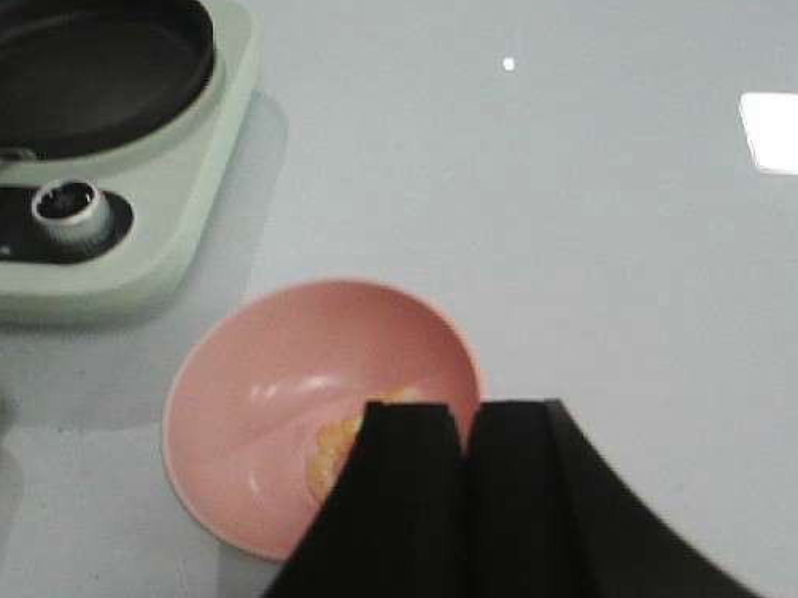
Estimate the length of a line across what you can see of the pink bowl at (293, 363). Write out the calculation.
True size ≈ 13.3 cm
Edges: (175, 488), (443, 316)
Size in the image = √((443 − 175)² + (488 − 316)²) = 318 px
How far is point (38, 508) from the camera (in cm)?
36.2
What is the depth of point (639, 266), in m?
0.456
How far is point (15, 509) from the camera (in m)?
0.361
